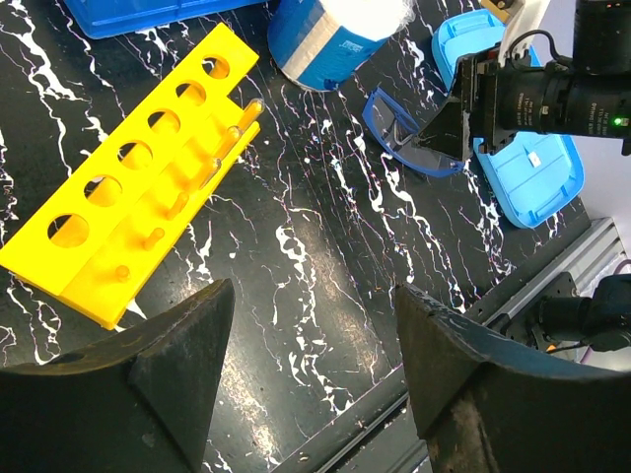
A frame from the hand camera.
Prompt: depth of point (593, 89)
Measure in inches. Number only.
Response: 12.0

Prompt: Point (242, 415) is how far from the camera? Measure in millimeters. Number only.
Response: 348

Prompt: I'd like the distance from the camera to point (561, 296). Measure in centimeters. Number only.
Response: 59.5

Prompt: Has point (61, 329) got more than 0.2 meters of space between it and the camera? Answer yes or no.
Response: Yes

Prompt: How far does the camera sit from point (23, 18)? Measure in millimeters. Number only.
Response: 315

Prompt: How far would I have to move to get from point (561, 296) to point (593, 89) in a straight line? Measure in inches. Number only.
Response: 15.4

